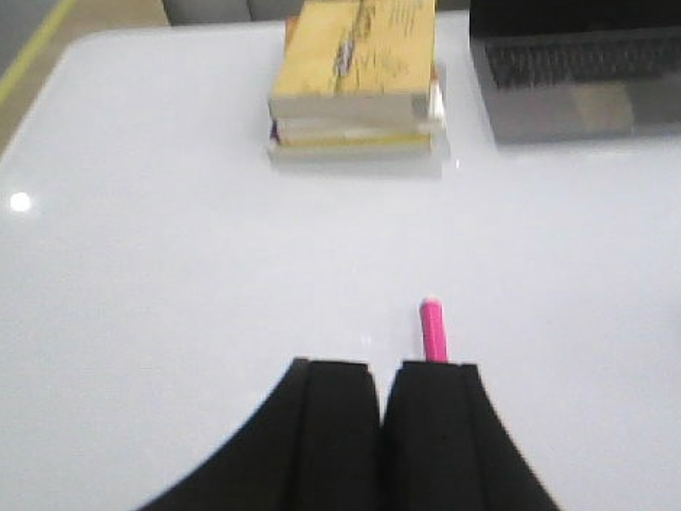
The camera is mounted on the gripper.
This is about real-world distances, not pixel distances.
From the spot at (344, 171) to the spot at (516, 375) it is 0.264 meters.
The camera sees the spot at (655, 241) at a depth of 0.548 meters.
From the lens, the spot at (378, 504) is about 0.082 meters away.
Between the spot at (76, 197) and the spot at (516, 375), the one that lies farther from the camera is the spot at (76, 197).
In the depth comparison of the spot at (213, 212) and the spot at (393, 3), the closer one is the spot at (213, 212).
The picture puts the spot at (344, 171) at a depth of 0.648 meters.
